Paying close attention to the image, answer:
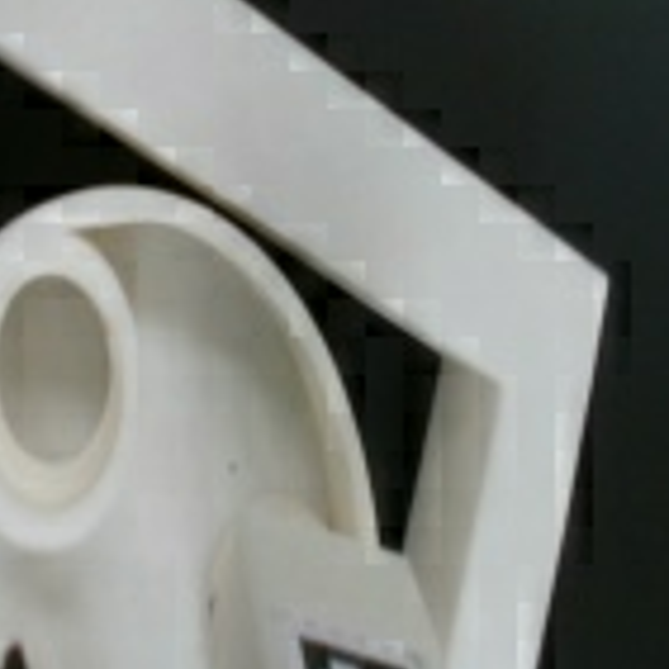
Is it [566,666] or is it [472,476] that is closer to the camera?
[472,476]

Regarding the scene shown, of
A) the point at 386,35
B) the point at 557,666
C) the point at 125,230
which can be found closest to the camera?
the point at 125,230

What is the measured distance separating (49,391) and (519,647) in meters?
0.103

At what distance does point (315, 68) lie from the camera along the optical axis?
14.1cm

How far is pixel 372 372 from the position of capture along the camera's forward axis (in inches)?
7.11

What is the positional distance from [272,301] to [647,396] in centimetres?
11.4

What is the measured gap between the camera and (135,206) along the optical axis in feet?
0.434

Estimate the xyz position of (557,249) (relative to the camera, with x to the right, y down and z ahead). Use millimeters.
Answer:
(47, -10, 160)

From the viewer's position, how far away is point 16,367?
149mm

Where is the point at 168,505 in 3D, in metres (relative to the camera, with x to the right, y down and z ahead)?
(-0.036, 0.021, 0.159)

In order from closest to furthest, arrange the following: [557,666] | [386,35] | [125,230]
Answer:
[125,230]
[386,35]
[557,666]

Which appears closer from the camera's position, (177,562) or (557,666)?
(177,562)

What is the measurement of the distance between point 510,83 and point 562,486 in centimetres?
5.8

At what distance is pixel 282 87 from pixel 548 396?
68mm

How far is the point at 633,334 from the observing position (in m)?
0.202

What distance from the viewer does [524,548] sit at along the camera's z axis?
0.162 metres

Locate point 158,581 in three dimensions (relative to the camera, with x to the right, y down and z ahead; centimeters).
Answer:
(-3.8, 3.0, 15.9)

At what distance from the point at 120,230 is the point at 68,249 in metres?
0.015

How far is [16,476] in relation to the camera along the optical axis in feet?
0.447

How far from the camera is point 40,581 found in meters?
0.152

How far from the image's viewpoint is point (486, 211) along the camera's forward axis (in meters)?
0.154

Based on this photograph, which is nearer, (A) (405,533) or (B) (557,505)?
(B) (557,505)

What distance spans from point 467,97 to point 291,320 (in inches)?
2.59
